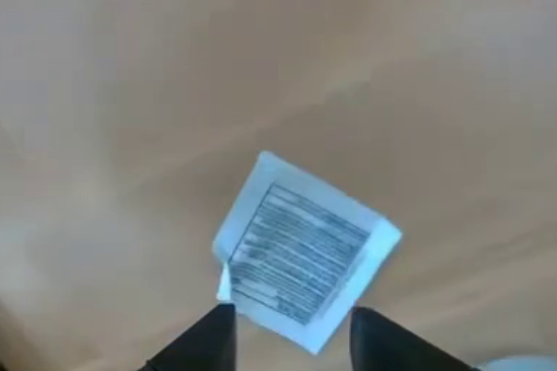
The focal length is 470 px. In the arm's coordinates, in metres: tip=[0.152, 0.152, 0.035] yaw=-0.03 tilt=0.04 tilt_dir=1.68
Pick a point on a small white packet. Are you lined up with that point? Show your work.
Small white packet: pixel (305, 243)
Spot straight below the gripper: (291, 274)
Offset right in the picture: about 0.004 m
Offset up in the picture: about 0.010 m
Picture right, in the arm's axes = (cos(yaw), sin(yaw)) = (cos(-0.03), sin(-0.03)) = (1.000, -0.030)
Picture up, in the arm's axes = (-sin(yaw), cos(yaw)) = (0.030, 1.000)
Move = offset right * picture right + offset up * picture up = 0.004 * (1.000, -0.030) + 0.010 * (0.030, 1.000) = (0.004, 0.010) m
Goal = tip + move = (0.152, 0.152) + (0.004, 0.010) = (0.156, 0.162) m
Distance to move = sqrt(0.004^2 + 0.010^2) = 0.011 m
Lined up (within 0.02 m)? 0.011 < 0.02, so yes
